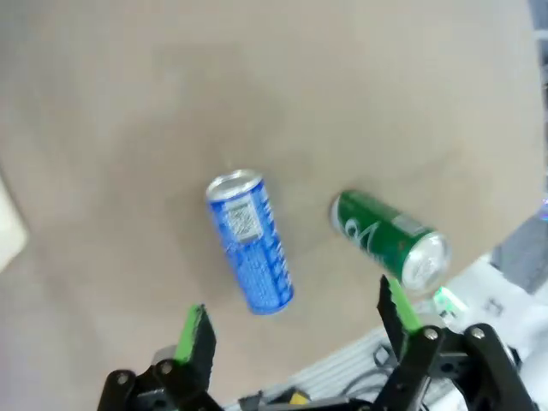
Query: Is the green can located at <391, 242> less than 430mm out from the lens?
Result: yes
Query: Checking: how far is the spot at <341, 347> from my camera right now (mm)? Roughly is fine.
Result: 424mm
Query: Please estimate how far the spot at <143, 46> lies from the green can located at <391, 242>. (in mm) Roughly is fine.
Result: 271mm
Query: Range to the blue can located at <250, 242> (mm)? Roughly is fine.
Result: 267mm
